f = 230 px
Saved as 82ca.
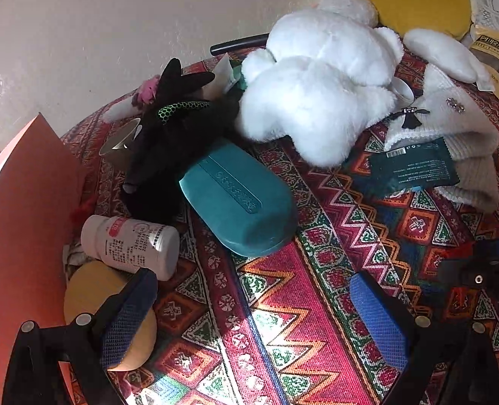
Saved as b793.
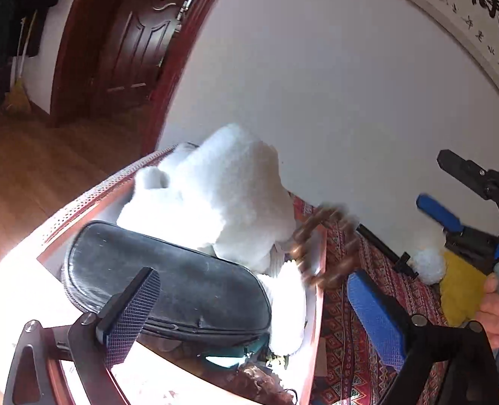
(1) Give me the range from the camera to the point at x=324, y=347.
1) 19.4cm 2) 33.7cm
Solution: 2) 33.7cm
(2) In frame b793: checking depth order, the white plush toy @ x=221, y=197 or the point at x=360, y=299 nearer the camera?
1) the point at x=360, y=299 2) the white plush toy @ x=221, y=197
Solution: 1) the point at x=360, y=299
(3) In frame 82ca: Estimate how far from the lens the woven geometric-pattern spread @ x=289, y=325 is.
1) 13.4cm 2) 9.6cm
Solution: 1) 13.4cm
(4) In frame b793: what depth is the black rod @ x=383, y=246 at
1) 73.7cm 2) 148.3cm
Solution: 1) 73.7cm
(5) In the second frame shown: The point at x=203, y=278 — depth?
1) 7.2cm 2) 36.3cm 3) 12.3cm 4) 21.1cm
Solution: 4) 21.1cm
